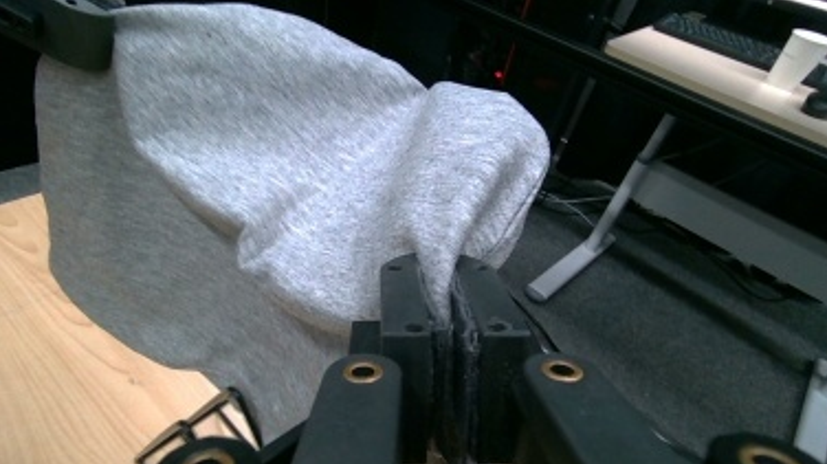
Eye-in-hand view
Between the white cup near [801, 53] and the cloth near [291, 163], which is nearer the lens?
The cloth
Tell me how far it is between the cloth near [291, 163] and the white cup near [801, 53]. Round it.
115cm
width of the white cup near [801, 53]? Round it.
6cm
